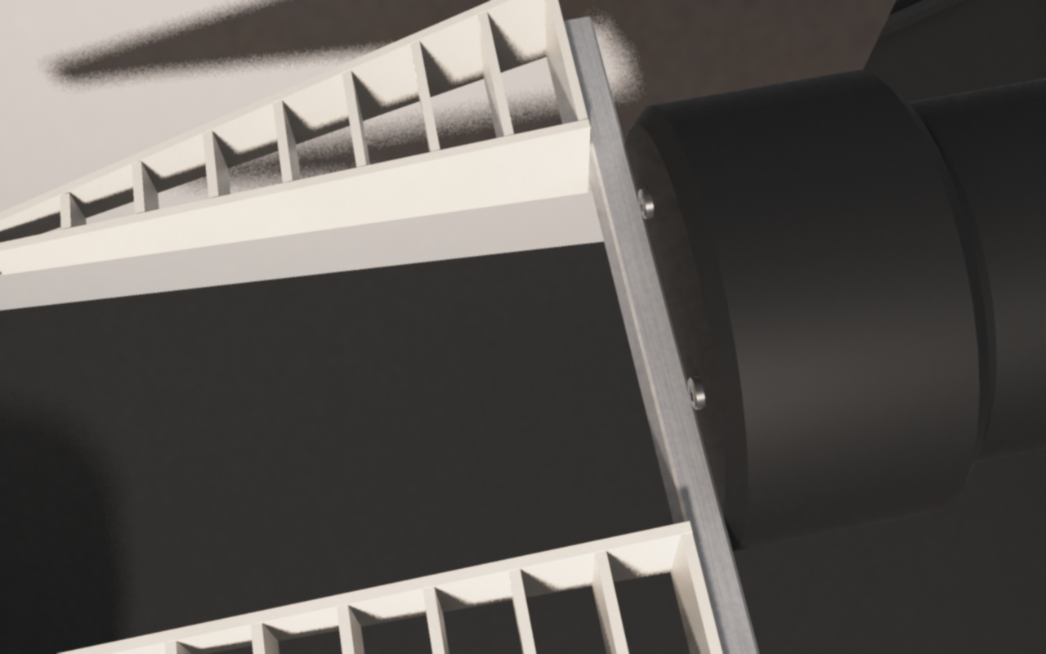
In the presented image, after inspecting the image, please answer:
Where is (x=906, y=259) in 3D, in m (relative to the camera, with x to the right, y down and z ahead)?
(0.054, -0.009, 0.184)

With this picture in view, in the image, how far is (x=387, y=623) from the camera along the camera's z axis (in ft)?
1.311

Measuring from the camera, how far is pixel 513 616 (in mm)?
401

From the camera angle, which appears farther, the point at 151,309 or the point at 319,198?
the point at 151,309

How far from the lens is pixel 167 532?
1.340 ft

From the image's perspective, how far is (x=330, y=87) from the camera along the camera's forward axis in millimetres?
236

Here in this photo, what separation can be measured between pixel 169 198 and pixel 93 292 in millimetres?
73

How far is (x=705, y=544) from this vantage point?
197 millimetres

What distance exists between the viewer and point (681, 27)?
0.323 meters

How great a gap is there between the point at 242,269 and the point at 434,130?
0.700 feet

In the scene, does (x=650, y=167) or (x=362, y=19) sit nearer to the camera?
(x=650, y=167)

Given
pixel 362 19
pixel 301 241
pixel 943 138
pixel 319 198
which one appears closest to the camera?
pixel 943 138

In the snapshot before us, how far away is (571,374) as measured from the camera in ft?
1.401

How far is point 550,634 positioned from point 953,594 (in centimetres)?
12.4

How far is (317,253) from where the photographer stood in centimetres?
42.2

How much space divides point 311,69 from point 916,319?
0.183m

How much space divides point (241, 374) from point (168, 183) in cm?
19.3

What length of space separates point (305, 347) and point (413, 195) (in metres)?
0.204

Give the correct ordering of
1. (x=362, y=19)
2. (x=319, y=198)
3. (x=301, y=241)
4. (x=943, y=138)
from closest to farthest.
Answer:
1. (x=943, y=138)
2. (x=319, y=198)
3. (x=362, y=19)
4. (x=301, y=241)

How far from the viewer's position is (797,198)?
0.612ft

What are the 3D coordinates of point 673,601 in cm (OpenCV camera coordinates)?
(4.6, 8.4, 40.2)

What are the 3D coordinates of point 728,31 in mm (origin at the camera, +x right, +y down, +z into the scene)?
(51, -73, 327)
